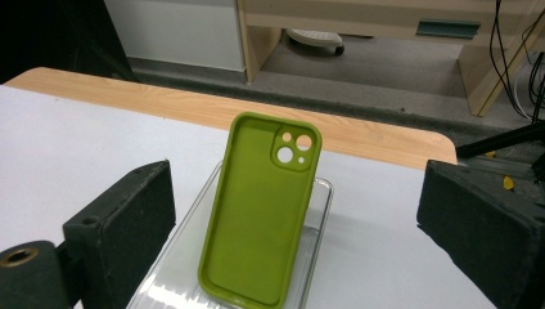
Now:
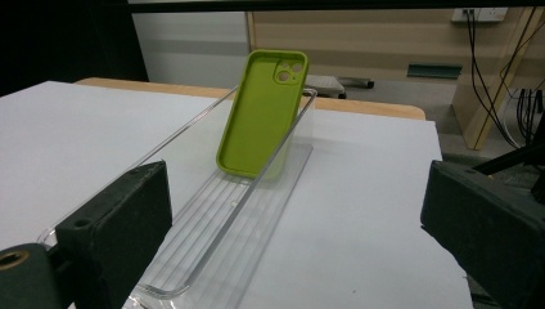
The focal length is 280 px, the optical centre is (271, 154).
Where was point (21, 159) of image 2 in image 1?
out of view
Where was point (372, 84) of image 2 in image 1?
[372, 37]
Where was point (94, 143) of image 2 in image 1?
[39, 215]
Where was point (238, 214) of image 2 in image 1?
out of view
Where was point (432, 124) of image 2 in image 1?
hidden
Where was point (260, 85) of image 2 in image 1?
[252, 166]
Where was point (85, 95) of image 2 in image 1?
[28, 112]
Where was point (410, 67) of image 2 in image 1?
[421, 24]
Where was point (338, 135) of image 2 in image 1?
[354, 207]
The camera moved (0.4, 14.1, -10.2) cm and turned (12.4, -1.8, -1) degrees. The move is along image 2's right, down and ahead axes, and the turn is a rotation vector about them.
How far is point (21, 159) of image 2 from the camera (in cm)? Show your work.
Match in image 1: out of view, so can't triangulate
Depth by eye ~ 36.4 cm
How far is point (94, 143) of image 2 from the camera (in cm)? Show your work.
Match in image 1: (39, 215)
Lens distortion: small
With the camera's turn undone = (39, 215) rotated by (-12.4, 1.8, 1) degrees = (36, 276)
Shift in y = 276 - 143 = 133 px
Pixels from centre = 276 - 154 = 122 px
Depth = (focal length * move down - pixels from centre * move ahead) / shift = (280 * 14.1 - 122 * (-10.2)) / 133 = (3948 - (-1244.4)) / 133 = 5192.4 / 133 = 39.0 cm
